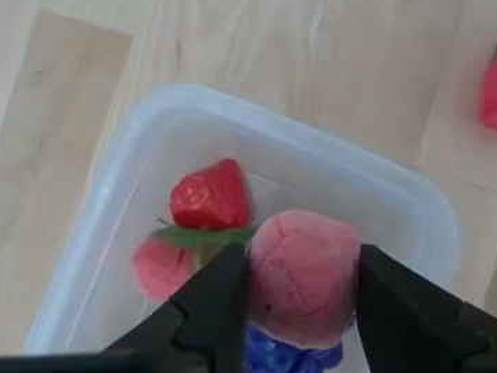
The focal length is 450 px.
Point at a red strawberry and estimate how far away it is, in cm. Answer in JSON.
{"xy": [209, 196], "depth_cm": 17.5}
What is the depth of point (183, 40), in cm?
20.6
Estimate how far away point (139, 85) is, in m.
0.207
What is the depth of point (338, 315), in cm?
9.8
